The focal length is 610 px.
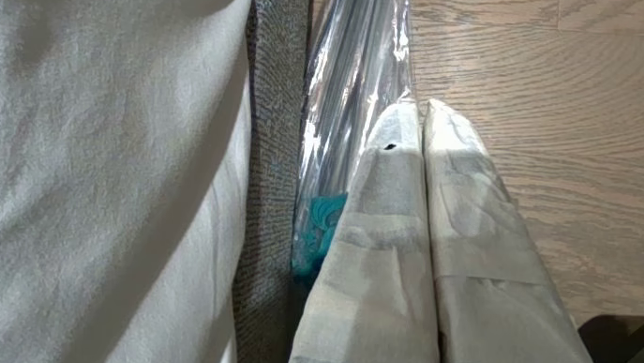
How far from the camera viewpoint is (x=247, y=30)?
1.057ft

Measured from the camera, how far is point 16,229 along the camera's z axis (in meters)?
0.16

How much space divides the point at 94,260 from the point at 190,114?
0.216 feet

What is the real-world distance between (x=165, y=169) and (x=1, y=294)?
0.07 metres

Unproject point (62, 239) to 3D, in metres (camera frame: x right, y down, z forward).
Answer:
(-0.072, 0.016, 0.175)

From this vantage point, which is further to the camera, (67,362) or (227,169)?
(227,169)

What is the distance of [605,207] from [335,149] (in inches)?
11.53

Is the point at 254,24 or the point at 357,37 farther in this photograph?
the point at 357,37

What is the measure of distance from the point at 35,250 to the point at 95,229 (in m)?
0.02

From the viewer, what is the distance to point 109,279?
19.6 cm

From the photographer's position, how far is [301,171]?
59.9 cm

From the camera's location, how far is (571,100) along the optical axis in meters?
0.63

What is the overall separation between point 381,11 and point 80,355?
1.687ft

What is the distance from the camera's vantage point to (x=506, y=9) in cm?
64.0

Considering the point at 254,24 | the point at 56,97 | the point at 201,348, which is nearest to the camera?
the point at 56,97

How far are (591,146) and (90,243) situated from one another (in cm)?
57.1

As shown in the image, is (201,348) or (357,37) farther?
(357,37)

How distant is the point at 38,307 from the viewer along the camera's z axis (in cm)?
16.9

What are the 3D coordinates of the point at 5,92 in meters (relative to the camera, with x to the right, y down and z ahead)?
(-0.077, -0.022, 0.153)

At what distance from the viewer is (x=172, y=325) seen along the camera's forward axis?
24.4 cm

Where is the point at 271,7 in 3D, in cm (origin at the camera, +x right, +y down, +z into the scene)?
(-2.9, -10.3, 35.8)

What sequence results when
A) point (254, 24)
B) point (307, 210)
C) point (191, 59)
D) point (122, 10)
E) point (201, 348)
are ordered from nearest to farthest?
point (122, 10), point (191, 59), point (201, 348), point (254, 24), point (307, 210)

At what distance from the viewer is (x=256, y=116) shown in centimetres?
34.0
